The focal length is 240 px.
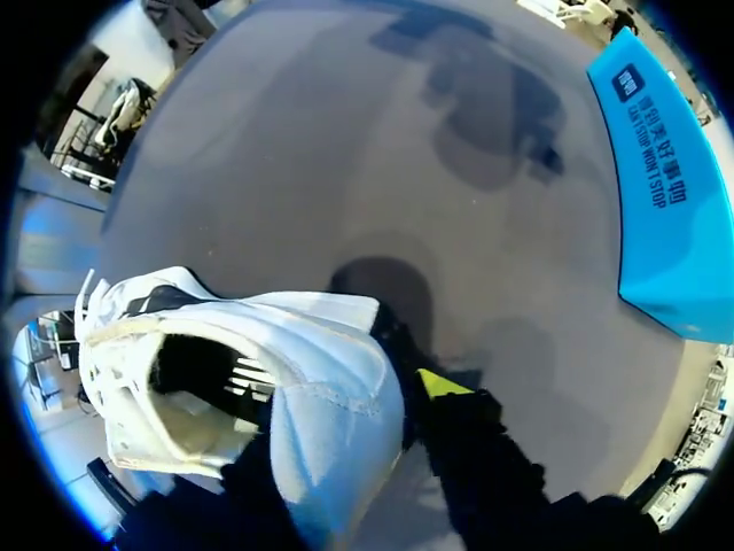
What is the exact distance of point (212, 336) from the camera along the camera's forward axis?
0.221ft

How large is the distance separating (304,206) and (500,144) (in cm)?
15.5

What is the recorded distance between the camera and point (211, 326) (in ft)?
0.23

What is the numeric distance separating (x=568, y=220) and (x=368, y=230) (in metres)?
0.16

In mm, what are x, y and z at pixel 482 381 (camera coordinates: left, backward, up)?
(-67, -145, -68)

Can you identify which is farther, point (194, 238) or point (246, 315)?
point (194, 238)

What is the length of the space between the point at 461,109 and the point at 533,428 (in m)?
0.27

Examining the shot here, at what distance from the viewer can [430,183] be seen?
14.9 centimetres

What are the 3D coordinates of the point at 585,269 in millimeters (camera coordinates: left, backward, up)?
(-166, -146, 11)

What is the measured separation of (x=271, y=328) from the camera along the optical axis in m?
0.07

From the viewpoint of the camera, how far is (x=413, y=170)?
0.491 feet

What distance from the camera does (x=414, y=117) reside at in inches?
5.95

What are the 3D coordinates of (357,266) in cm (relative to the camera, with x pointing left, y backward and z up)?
(1.6, -14.8, 0.9)

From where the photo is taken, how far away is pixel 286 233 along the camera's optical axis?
5.88 inches

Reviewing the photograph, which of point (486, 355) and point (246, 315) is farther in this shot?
point (486, 355)

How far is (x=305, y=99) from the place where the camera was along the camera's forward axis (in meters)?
0.15

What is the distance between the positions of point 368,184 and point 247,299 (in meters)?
0.11

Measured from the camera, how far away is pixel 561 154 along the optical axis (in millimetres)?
149

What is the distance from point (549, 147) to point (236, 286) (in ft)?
0.91

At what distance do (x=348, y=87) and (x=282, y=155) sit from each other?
0.270 ft

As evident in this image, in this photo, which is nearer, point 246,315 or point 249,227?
point 246,315
